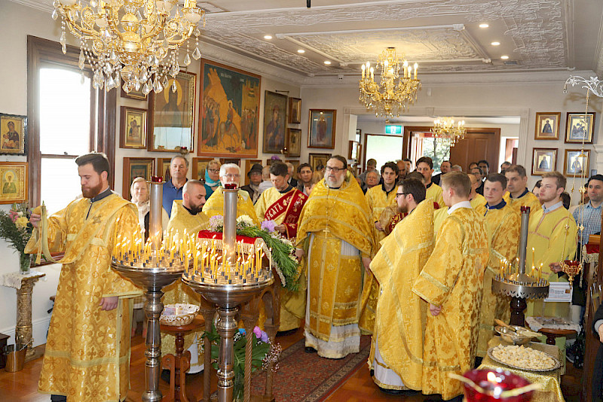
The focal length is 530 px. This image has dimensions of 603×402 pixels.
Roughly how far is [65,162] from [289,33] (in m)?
3.90

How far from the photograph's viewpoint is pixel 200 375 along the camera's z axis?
520 cm

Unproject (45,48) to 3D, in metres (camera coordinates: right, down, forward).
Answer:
(-3.02, -1.80, 6.26)

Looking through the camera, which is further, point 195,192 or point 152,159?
point 152,159

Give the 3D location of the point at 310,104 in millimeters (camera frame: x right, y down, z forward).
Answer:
(212, -2373, 12977)

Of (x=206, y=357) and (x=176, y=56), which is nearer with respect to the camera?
(x=206, y=357)

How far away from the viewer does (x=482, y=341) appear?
18.7 ft

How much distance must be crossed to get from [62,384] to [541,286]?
3.76m

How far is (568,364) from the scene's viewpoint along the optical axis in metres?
5.89

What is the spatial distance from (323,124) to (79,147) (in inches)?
269

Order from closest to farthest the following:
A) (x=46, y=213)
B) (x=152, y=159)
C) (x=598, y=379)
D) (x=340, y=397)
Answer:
(x=598, y=379), (x=46, y=213), (x=340, y=397), (x=152, y=159)

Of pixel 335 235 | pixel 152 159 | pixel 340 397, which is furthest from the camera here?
pixel 152 159

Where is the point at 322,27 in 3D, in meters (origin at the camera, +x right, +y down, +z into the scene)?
(0.32, -2.59, 7.89)

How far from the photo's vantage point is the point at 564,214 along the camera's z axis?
559 cm

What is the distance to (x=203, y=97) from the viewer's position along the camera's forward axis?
9.45 m

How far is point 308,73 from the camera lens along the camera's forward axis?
1223 centimetres

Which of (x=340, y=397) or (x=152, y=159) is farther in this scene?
(x=152, y=159)

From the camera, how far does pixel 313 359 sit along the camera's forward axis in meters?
5.75

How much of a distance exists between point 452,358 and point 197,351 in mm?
2388

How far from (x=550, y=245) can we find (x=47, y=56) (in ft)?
20.0

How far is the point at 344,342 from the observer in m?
5.84

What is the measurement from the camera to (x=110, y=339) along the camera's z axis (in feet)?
13.5

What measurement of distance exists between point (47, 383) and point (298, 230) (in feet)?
9.38
